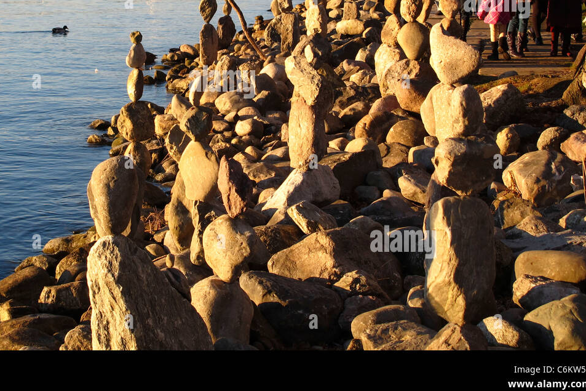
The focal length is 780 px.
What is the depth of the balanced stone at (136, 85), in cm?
732.0
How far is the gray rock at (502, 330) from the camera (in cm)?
433.6
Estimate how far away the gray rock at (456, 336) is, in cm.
403.9
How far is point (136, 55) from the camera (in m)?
7.273
